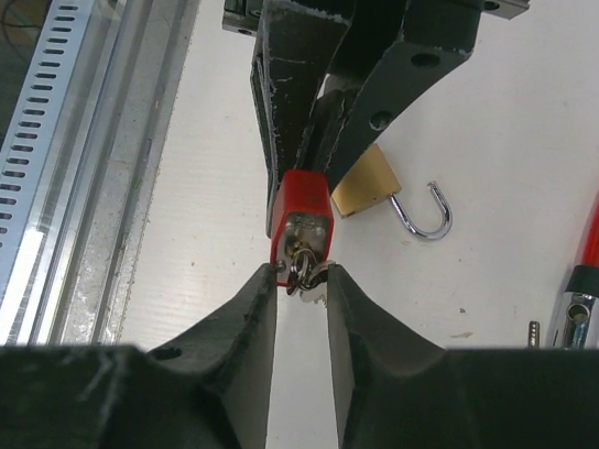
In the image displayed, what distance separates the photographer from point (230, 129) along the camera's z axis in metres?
0.332

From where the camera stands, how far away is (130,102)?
1.131 ft

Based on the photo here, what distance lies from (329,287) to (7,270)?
11.44 inches

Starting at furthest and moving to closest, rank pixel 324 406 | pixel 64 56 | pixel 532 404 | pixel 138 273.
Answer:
pixel 64 56 > pixel 138 273 > pixel 324 406 > pixel 532 404

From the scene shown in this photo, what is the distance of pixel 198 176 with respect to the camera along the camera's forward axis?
323 millimetres

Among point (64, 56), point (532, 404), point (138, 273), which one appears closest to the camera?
point (532, 404)

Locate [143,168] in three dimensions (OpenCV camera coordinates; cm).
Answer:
(-11.9, -4.3, 33.0)

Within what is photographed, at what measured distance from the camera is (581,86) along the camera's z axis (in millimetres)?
332

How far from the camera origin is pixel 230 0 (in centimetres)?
17.4

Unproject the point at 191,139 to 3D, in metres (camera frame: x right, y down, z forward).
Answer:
(-0.083, -0.066, 0.331)

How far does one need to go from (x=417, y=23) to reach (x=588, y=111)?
0.297 metres

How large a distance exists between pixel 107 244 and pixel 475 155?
11.10 inches

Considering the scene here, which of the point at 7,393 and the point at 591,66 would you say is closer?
the point at 7,393

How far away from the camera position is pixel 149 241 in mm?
313

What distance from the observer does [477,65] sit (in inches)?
13.35

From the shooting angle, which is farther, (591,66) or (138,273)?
(591,66)

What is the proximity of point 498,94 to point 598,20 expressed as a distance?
0.114 m

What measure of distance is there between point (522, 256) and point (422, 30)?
9.56 inches

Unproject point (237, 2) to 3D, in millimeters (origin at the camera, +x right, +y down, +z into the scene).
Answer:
(-25, -89, 172)

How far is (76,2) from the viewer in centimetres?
37.1

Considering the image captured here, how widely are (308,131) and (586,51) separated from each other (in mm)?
316

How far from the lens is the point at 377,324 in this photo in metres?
0.091

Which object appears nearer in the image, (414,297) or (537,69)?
(414,297)
